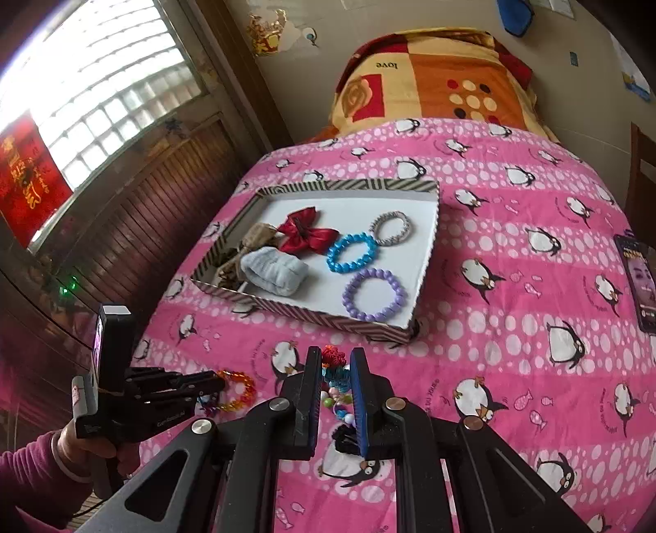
(1) nearer the camera? the surface at (415,395) or the surface at (372,232)
Solution: surface at (415,395)
(2) distance camera the surface at (246,196)
Measure in meters. Leave out the unit.
Solution: 0.499
(3) What's the z-distance of the surface at (409,450) from the camera? Measure in meters. Leave out the unit.
Solution: 0.057
(4) Range to the surface at (343,267)? Measure in meters. Leave out the unit.
Solution: 0.299
(5) Quick one: depth of the surface at (395,169)? Measure in meters. Leave out the unit.
Solution: 0.390
